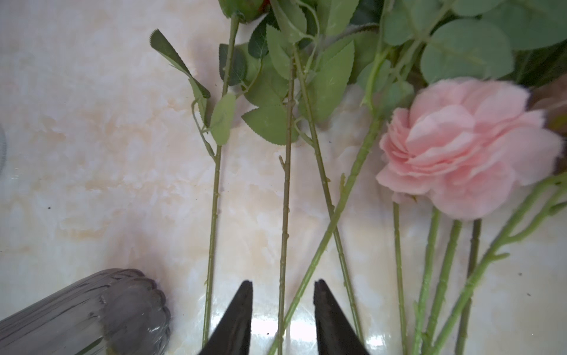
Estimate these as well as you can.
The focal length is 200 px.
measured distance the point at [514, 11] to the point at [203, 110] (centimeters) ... 20.5
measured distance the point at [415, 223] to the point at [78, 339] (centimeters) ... 23.9
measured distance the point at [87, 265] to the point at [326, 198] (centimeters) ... 26.5
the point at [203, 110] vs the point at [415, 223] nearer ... point at [415, 223]
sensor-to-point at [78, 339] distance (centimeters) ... 12.7
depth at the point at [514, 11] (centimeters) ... 9.8
